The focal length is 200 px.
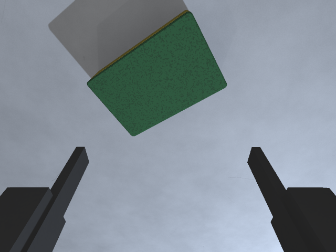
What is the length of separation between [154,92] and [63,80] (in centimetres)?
10.2

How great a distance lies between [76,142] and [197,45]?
7.32 inches

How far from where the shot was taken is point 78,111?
0.737 feet

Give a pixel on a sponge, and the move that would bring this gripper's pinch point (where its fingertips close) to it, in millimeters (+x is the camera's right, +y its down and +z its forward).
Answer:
[159,76], offset (-7, -55, 72)

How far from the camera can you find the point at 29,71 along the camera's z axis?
201 mm

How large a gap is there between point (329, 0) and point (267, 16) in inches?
1.94

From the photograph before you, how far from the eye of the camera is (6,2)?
16.9cm

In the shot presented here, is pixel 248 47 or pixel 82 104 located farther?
pixel 82 104

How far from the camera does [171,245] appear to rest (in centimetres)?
37.4

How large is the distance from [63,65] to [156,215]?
0.26 metres

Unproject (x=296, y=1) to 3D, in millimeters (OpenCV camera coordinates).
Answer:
(107, -103, 165)

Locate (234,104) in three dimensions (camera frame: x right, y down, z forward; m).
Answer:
(0.072, -0.023, 0.216)

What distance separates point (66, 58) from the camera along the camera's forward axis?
194mm

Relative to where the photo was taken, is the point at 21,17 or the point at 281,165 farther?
the point at 281,165

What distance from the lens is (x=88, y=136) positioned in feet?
0.80

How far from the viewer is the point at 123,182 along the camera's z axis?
285mm

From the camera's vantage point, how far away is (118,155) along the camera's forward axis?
258 mm

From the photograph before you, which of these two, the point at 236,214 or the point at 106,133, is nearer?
the point at 106,133
